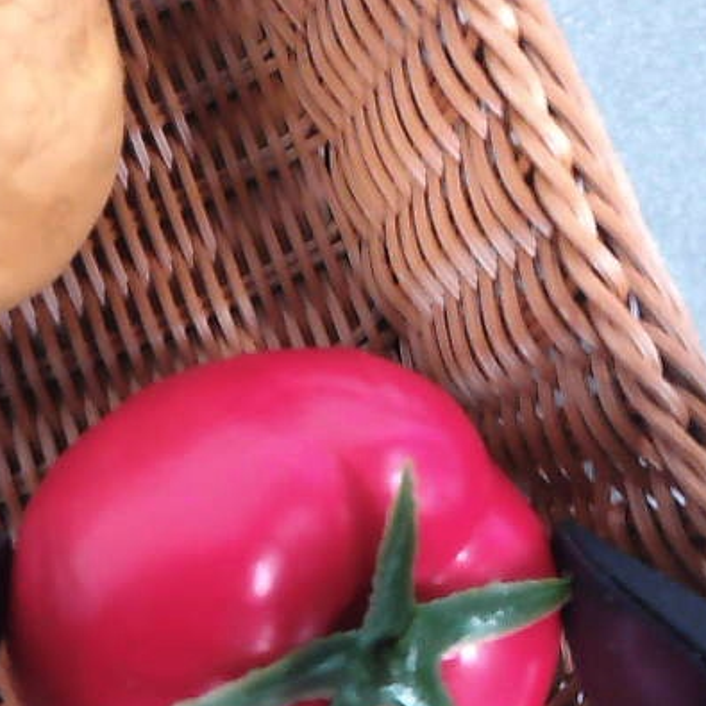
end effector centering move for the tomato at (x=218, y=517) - 0.4 in to the left, 0.6 in up.
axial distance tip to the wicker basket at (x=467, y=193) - 1.5 in.
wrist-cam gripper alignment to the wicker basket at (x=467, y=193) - 1.2 in to the right, 1.9 in up.
